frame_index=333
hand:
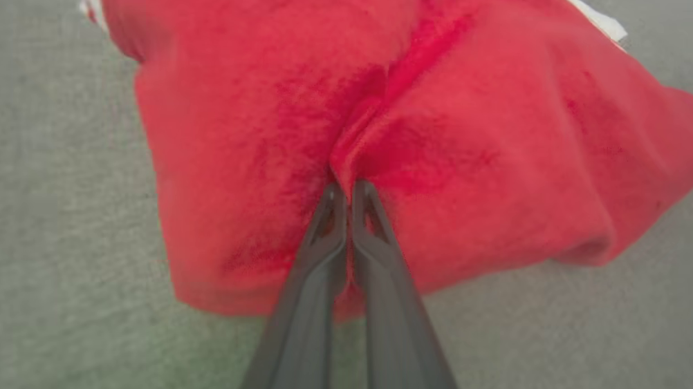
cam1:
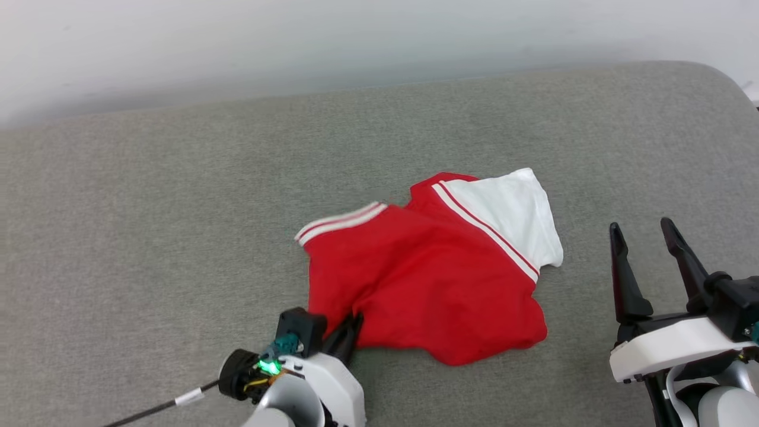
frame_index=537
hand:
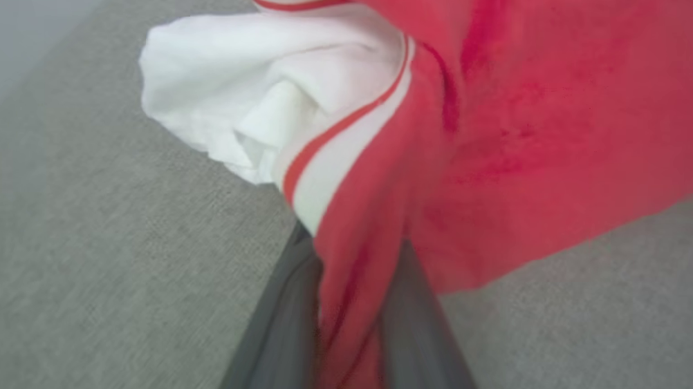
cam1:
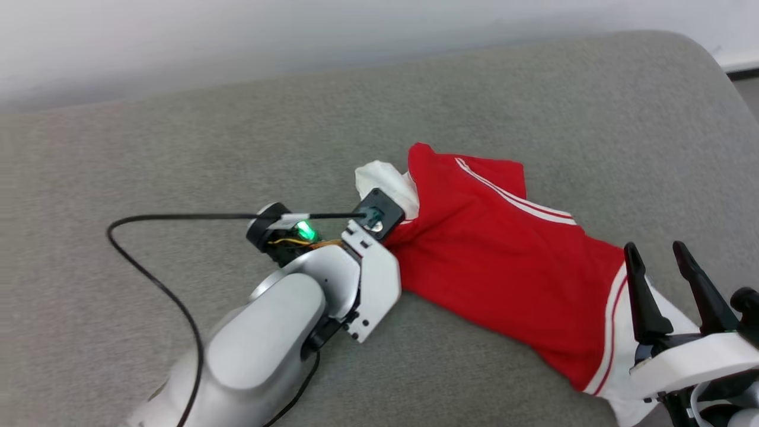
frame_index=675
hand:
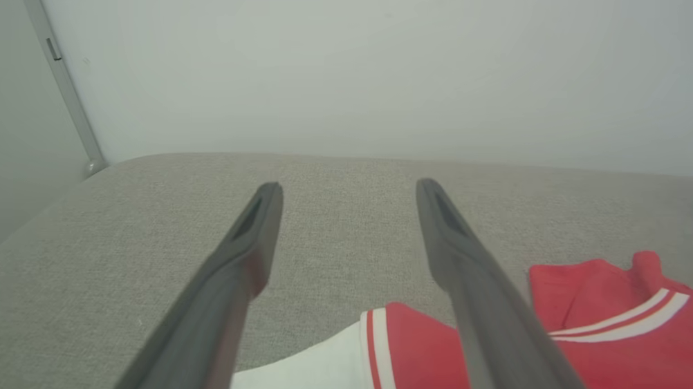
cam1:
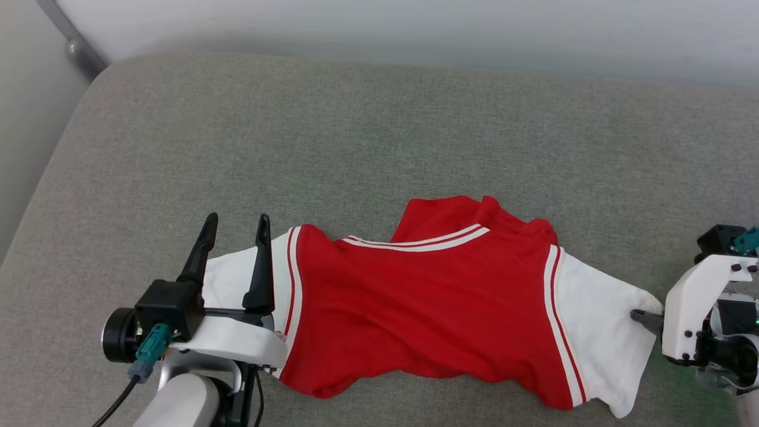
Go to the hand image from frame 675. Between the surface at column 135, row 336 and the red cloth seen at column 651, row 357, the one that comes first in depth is the red cloth seen at column 651, row 357.
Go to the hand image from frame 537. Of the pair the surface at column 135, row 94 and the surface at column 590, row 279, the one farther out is the surface at column 135, row 94.
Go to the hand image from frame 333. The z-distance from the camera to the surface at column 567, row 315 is 13.8cm.
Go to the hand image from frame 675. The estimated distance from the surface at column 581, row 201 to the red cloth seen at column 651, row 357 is 21.2cm.
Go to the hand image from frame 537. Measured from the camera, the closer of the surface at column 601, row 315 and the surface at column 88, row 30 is the surface at column 601, row 315.
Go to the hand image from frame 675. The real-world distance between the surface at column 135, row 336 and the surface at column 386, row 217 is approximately 21.3cm.
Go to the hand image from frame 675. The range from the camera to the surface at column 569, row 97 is 52.6cm.
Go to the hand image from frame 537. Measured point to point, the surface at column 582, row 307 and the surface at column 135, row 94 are 25.2cm apart.
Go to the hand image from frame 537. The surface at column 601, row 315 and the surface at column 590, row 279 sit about 1.4cm from each other.
